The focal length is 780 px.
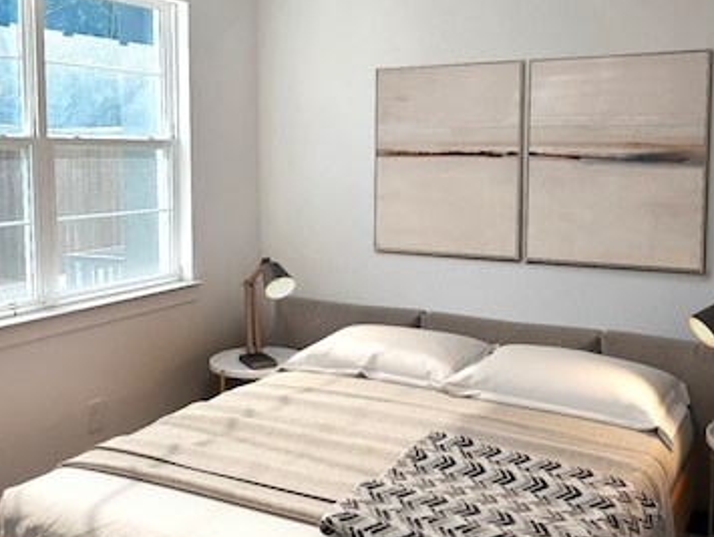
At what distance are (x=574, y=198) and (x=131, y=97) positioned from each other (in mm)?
2090

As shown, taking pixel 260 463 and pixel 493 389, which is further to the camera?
pixel 493 389

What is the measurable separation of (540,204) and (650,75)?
2.36 feet

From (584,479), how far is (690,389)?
1068 mm

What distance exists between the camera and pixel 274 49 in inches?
164

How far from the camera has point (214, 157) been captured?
4.00 m

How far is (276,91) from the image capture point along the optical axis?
13.8ft

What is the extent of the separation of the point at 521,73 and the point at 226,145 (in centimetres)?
157

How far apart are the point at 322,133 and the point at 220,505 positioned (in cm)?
233

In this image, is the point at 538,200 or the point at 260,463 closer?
the point at 260,463

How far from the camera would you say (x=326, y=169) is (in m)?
4.12

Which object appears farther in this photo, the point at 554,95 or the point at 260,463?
the point at 554,95

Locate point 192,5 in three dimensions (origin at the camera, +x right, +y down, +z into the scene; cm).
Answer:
(-81, -130, 375)

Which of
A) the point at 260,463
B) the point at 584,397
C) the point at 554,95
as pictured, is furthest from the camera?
the point at 554,95

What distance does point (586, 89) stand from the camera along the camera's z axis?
11.1ft

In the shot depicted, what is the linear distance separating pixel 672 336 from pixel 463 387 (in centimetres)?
96

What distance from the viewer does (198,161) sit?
3897 mm

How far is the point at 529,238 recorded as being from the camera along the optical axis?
3.59m

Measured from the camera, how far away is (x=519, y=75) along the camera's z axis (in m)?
3.51

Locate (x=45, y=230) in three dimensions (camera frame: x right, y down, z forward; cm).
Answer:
(-129, -16, 323)

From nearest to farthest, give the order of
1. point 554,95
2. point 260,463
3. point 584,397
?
point 260,463, point 584,397, point 554,95

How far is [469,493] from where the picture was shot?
2258mm

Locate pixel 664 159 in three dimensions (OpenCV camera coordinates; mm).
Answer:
(1280, -457, 3245)
